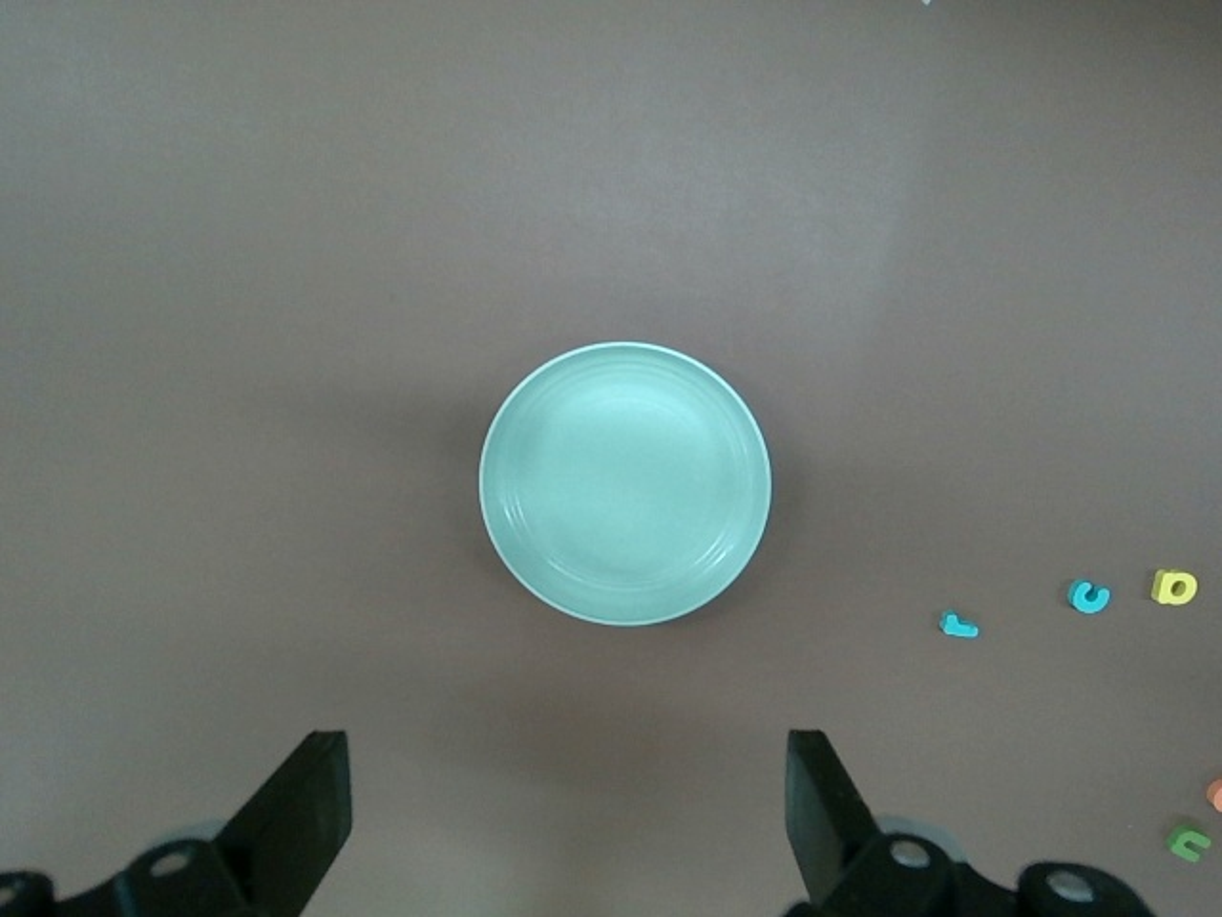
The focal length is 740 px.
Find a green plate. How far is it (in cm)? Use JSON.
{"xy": [625, 476], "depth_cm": 52.1}
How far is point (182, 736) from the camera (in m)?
0.587
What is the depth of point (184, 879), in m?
0.099
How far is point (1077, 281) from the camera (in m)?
0.483
